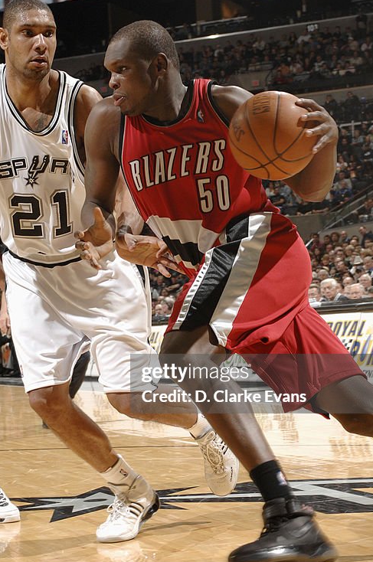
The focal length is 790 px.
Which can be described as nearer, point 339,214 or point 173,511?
point 173,511

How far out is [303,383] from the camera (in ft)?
7.31

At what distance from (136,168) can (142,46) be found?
38 cm

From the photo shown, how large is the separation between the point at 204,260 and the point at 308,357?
1.45ft

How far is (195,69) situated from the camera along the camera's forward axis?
59.9 feet

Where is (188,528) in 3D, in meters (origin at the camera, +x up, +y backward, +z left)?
(-0.98, -3.15, -0.01)

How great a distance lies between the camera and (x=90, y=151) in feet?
8.80

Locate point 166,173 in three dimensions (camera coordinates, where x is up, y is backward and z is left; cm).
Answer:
(34, -249, 6)

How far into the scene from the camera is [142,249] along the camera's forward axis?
8.75 feet

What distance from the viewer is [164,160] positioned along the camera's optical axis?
2.49 metres

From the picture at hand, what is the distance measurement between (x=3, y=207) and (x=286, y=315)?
1491 millimetres

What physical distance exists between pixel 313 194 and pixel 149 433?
393 centimetres

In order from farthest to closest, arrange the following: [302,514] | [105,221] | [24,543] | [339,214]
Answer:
[339,214] > [24,543] > [105,221] > [302,514]

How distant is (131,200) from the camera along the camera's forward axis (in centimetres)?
301

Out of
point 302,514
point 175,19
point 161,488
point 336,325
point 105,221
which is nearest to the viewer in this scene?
point 302,514

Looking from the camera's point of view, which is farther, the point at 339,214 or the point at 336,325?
the point at 339,214

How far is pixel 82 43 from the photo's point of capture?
19.5m

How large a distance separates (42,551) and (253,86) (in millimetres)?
15688

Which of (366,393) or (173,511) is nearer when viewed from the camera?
(366,393)

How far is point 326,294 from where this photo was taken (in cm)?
924

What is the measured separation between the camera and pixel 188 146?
2475 mm

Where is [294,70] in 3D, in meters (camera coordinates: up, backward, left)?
(4.69, -17.31, -2.40)

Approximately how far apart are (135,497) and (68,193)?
127 centimetres
